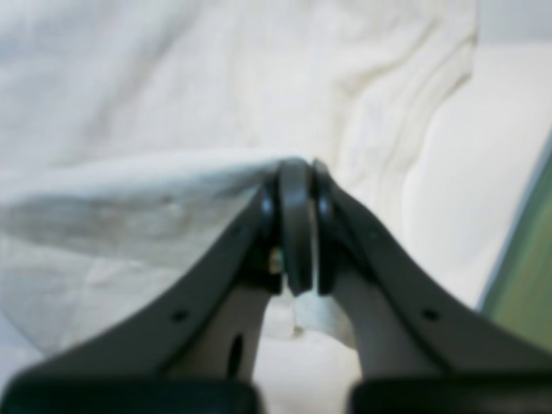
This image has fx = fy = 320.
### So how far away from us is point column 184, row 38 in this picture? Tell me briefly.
Along the camera's viewing axis, point column 184, row 38 is 0.177 meters out.

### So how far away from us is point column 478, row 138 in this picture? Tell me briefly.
Along the camera's viewing axis, point column 478, row 138 is 0.214 meters out.

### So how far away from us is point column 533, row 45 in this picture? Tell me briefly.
Along the camera's viewing axis, point column 533, row 45 is 0.208 meters out.

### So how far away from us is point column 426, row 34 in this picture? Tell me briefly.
Along the camera's viewing axis, point column 426, row 34 is 0.195 meters out.

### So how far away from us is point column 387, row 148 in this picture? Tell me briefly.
Along the camera's viewing axis, point column 387, row 148 is 0.201 meters out.

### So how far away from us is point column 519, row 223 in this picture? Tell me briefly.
Along the camera's viewing axis, point column 519, row 223 is 0.232 meters out.

